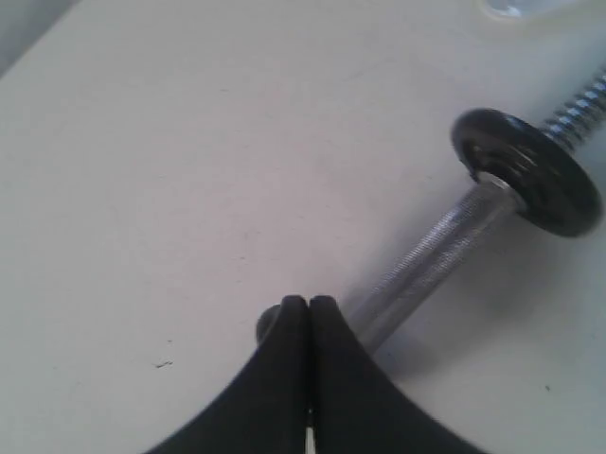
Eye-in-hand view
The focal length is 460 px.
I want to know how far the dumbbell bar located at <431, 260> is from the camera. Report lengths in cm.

The camera is 24.0cm from the dumbbell bar located at <431, 260>.

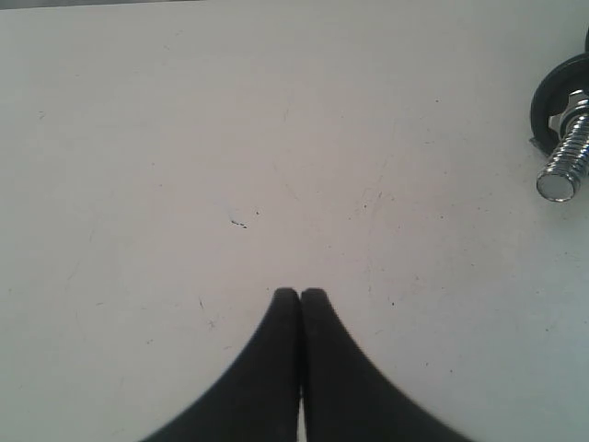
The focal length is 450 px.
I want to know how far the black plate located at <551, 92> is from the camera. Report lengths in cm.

The camera is 33.8cm from the black plate located at <551, 92>.

